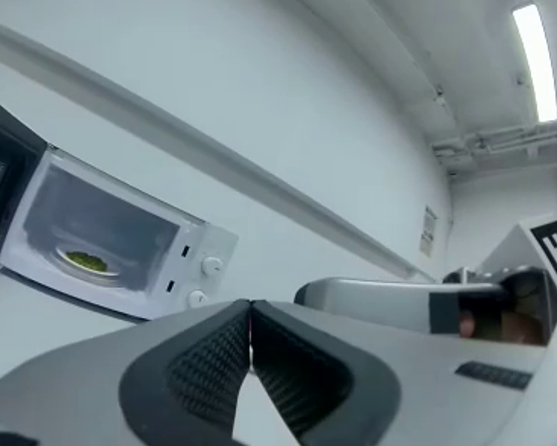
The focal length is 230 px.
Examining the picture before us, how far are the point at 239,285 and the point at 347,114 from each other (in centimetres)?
156.2

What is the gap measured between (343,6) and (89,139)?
224.8cm

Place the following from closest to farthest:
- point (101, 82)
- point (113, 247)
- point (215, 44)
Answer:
point (113, 247) < point (101, 82) < point (215, 44)

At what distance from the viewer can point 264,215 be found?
1.516 m

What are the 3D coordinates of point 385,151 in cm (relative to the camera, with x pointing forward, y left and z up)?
(208.8, -104.9, 66.2)

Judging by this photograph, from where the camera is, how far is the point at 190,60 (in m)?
1.040

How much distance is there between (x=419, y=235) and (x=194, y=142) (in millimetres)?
2568

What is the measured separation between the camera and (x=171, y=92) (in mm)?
1002

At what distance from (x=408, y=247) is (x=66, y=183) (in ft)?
9.111

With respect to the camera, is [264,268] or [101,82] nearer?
[101,82]

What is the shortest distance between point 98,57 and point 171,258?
3.893ft

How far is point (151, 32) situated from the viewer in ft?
2.925

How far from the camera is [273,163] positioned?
1.378m

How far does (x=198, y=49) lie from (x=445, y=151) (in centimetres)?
323.0

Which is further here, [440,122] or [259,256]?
[440,122]

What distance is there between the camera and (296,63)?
1.459 metres

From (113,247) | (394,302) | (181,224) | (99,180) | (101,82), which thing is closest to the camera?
(394,302)

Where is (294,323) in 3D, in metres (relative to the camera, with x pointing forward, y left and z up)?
(0.090, -0.007, -0.040)

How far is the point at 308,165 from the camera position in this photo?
5.035 ft

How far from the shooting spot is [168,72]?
3.209ft

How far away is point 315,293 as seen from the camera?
11.5 centimetres

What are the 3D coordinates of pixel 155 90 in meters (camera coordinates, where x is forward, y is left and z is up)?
(0.957, 0.624, 0.683)

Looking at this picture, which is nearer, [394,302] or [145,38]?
[394,302]
